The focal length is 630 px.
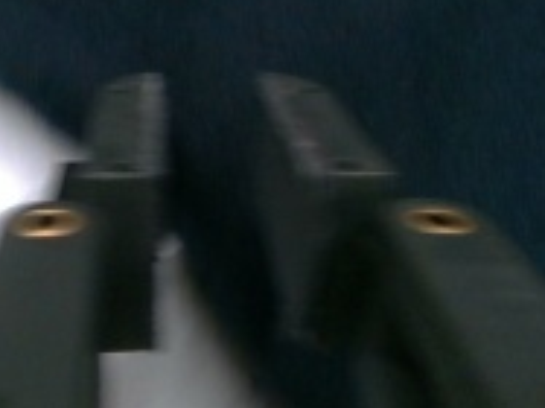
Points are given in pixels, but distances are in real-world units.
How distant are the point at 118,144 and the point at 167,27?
0.235 ft

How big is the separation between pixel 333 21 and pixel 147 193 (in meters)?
0.09

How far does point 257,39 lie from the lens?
156 mm

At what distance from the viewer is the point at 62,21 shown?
153mm

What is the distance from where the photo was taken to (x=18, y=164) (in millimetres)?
145

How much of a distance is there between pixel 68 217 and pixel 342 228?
0.04 metres

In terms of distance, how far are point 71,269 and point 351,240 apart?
0.04 metres

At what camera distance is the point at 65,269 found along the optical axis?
0.224 feet

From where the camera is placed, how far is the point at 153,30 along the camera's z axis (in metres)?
0.15

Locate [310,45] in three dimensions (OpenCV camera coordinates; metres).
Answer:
(0.009, -0.039, 0.158)

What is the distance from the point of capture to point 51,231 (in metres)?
0.07

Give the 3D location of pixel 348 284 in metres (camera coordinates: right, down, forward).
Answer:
(0.010, 0.011, 0.093)

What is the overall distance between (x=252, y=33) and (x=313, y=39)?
1.5 cm

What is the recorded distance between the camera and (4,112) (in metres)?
0.15

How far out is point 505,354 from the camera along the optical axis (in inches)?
2.51

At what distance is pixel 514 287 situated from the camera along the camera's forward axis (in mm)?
72

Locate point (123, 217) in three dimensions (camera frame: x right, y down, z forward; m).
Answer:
(-0.021, 0.002, 0.085)

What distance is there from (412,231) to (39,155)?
3.94 inches
